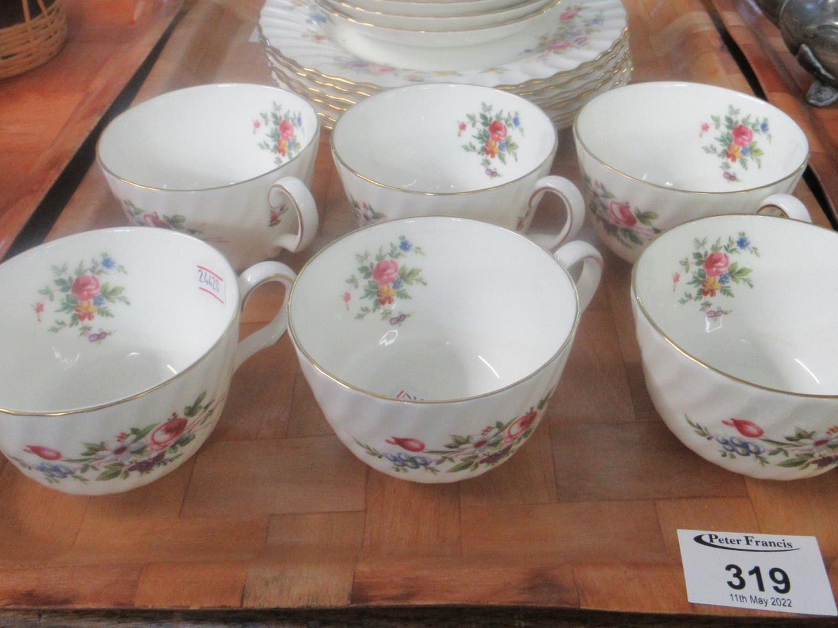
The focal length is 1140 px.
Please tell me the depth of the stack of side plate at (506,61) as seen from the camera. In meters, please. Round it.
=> 0.57
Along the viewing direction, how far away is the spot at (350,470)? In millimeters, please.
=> 436
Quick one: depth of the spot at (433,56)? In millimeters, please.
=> 564
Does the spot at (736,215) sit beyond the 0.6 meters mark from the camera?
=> no
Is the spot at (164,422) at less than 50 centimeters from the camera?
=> yes
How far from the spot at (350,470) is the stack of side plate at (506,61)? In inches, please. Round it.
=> 9
